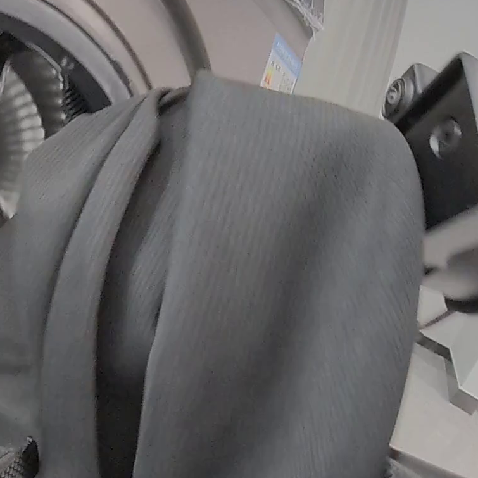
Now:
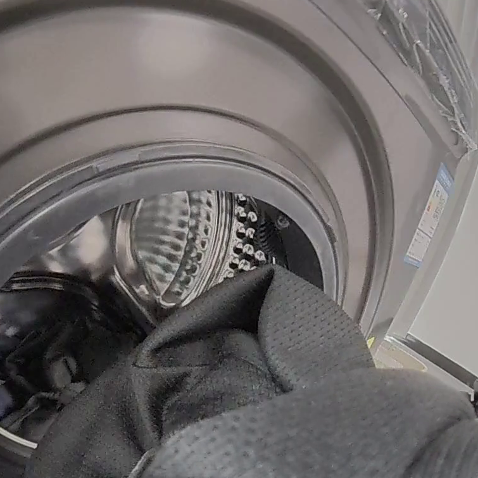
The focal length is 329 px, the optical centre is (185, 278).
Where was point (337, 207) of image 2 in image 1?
[129, 47]
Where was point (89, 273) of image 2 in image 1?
out of view
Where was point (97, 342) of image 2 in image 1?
out of view
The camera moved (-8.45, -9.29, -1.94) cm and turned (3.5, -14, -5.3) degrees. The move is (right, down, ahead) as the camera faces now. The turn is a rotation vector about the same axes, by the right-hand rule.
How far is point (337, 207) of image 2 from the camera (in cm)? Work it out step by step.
In image 1: (129, 47)
Lens distortion: too large to triangulate
Estimated depth ≈ 22.2 cm
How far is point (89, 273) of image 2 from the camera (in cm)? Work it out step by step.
In image 1: out of view, so can't triangulate
Estimated depth ≈ 45.9 cm
